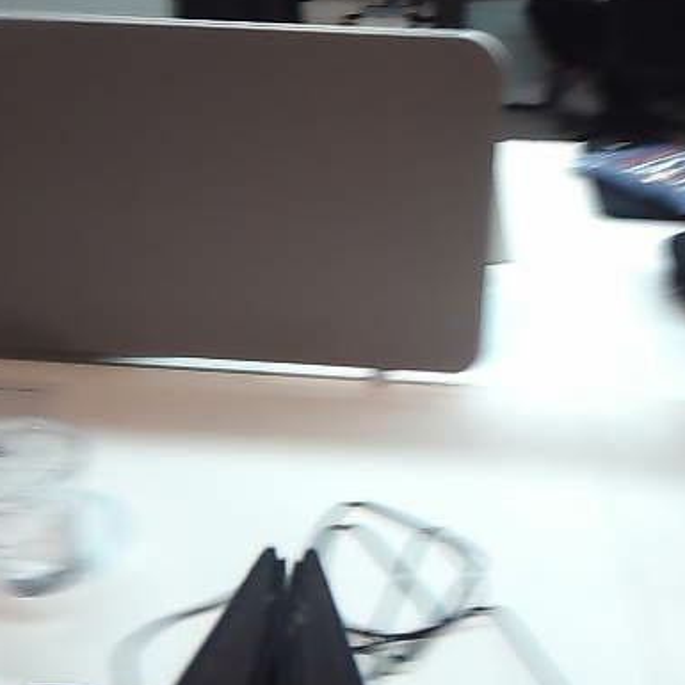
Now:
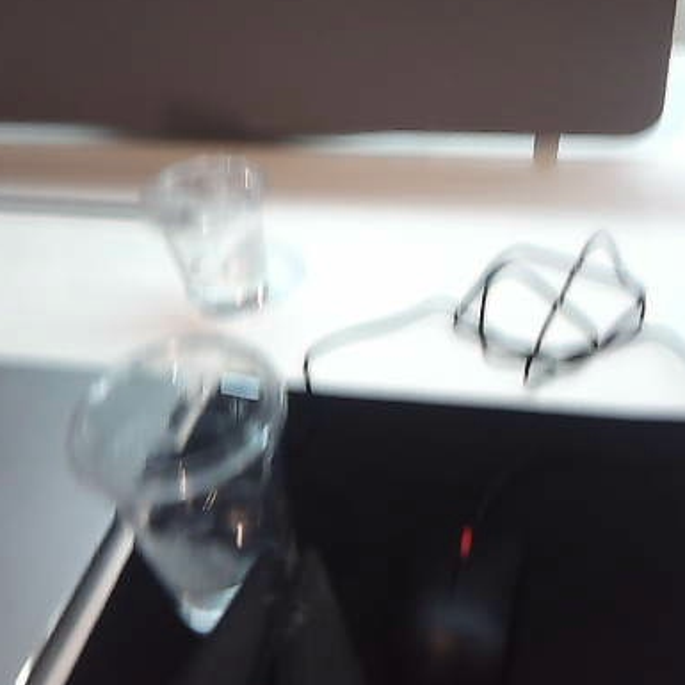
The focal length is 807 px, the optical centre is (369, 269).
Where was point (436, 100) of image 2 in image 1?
[271, 330]
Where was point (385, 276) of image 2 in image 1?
[213, 536]
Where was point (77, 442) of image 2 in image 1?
out of view
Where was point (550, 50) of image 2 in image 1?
[382, 291]
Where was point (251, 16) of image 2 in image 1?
[78, 244]
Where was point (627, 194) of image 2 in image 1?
[458, 431]
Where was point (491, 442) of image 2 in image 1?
out of view
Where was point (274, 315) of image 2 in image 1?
[86, 594]
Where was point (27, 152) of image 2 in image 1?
out of view
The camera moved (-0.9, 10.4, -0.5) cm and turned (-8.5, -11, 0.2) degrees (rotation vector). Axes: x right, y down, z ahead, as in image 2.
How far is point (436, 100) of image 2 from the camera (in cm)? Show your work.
Same point in image 1: (271, 330)
Lens distortion: small
Corrected for the turn = (271, 330) rotated by (8.5, 11, -0.2) degrees = (427, 210)
Shift in y = 210 - 100 = 110 px
Pixels from centre = 210 - 269 = -59 px
Depth = (focal length * move down - pixels from centre * move ahead) / shift = (807 * 10.4 - (-59) * (-0.5)) / 110 = (8392.8 - 29.5) / 110 = 8363.3 / 110 = 76.0 cm
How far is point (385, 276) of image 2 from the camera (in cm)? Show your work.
Same point in image 1: (213, 536)
Lens distortion: small
Corrected for the turn = (213, 536) rotated by (8.5, 11, -0.2) degrees = (374, 405)
Shift in y = 405 - 276 = 129 px
Pixels from centre = 405 - 269 = 136 px
Depth = (focal length * move down - pixels from centre * move ahead) / shift = (807 * 10.4 - 136 * (-0.5)) / 129 = (8392.8 - (-68)) / 129 = 8460.8 / 129 = 65.6 cm
